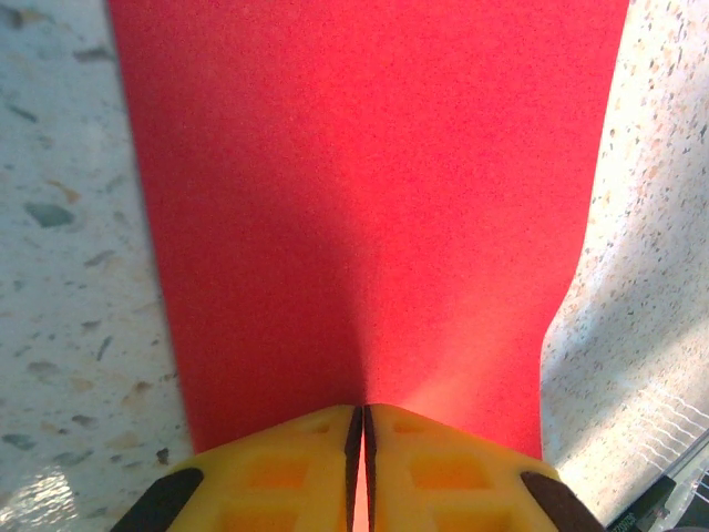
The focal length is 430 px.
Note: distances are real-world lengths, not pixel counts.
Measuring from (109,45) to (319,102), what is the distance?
0.03 metres

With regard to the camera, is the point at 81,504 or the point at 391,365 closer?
the point at 81,504

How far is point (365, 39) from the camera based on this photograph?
61 millimetres

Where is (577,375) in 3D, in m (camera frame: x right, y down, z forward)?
(0.084, 0.041, 0.160)

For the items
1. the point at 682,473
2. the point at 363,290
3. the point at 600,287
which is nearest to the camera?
the point at 363,290

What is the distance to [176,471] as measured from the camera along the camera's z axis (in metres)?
0.06

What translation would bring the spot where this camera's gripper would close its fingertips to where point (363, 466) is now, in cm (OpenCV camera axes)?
(0.1, 1.3, 0.8)

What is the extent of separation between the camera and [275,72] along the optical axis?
5.6 cm

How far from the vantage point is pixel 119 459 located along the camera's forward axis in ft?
0.21

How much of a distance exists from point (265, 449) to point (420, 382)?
0.136ft

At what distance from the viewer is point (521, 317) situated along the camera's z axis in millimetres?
112

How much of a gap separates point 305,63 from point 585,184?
8.1 cm

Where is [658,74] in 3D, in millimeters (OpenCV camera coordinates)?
(76, -48, 107)

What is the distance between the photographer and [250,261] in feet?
0.21

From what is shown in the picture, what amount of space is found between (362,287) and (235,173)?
3.2 centimetres

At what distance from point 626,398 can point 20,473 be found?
0.24 meters

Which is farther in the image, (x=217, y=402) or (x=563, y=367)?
(x=563, y=367)

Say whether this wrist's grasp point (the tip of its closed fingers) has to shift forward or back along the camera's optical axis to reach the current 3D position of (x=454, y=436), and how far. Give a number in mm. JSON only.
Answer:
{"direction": "back", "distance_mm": 19}

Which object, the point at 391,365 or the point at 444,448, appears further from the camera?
the point at 391,365

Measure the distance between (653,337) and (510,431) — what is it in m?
0.11

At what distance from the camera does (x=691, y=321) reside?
0.737 ft

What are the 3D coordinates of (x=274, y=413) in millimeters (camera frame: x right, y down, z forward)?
(-15, 27, 79)

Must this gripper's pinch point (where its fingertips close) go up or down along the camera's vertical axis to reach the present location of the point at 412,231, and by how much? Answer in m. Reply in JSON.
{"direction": "up", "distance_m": 0.041}

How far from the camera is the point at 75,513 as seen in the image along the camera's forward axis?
0.06 m

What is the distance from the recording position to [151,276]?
0.06 meters

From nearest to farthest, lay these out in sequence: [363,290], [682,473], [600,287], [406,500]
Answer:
[406,500] → [363,290] → [600,287] → [682,473]

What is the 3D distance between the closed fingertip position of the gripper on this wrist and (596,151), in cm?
8.5
